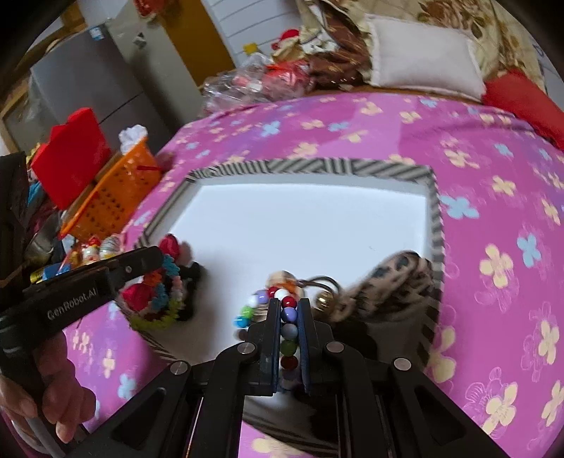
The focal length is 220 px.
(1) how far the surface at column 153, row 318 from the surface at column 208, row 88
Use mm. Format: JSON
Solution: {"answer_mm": 755}
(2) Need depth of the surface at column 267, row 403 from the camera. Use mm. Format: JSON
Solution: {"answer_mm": 126}
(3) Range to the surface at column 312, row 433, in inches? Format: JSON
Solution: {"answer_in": 4.1}
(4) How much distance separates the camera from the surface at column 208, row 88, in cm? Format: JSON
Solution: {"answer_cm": 56.9}
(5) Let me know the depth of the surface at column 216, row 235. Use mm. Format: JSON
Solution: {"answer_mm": 245}
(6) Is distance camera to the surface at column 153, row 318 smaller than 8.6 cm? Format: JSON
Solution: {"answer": false}
